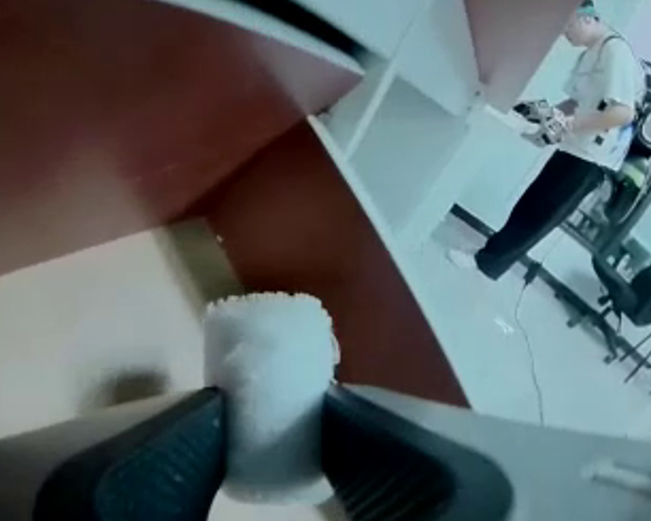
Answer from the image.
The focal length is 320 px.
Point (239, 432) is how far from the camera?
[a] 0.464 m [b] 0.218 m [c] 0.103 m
[c] 0.103 m
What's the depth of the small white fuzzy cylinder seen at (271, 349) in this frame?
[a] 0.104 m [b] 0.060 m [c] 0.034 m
[a] 0.104 m
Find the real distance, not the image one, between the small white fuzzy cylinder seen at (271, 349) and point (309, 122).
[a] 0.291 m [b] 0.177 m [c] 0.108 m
[c] 0.108 m
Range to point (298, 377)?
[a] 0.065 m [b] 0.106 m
[b] 0.106 m
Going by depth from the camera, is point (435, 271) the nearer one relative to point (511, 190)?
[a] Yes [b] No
[a] Yes
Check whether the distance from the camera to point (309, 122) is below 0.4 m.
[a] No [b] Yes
[b] Yes
